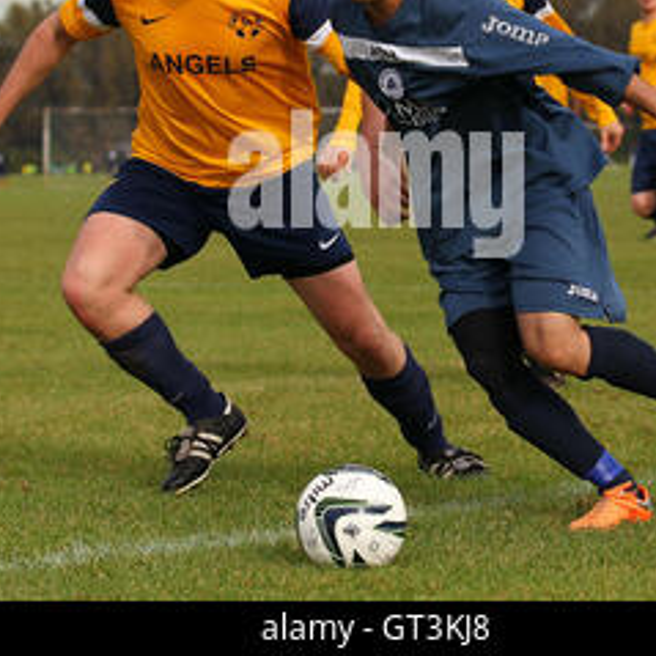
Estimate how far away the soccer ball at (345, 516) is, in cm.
473.0
